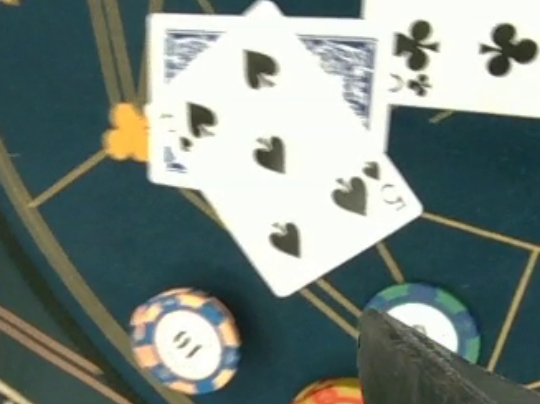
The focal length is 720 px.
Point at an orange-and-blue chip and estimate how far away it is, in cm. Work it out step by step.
Pixel: (187, 342)
Endpoints: (185, 287), (185, 393)
Span in the image = 393 - 287 = 106 px
Actual span: about 4.2 cm
Depth = focal length * actual span / span in the image = 720 * 4.2 / 106 = 28.5 cm
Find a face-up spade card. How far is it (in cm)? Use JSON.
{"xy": [281, 157], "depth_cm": 25.3}
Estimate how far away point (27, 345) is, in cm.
34.7
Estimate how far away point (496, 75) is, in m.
0.213
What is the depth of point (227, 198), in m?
0.268
